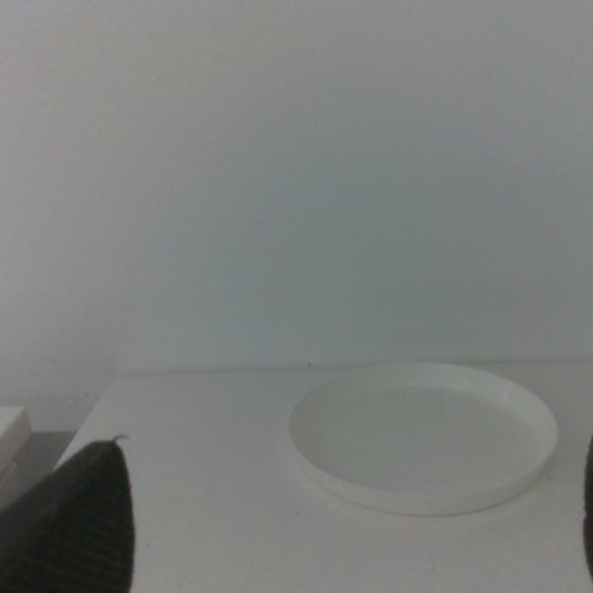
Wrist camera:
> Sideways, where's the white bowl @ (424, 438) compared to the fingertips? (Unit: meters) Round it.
The lateral offset of the white bowl @ (424, 438) from the gripper fingertips is 0.06 meters to the right.
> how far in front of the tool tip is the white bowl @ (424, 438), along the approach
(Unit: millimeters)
Moving straight along its axis, the tool tip reaches the level of the white bowl @ (424, 438) after 362 millimeters.
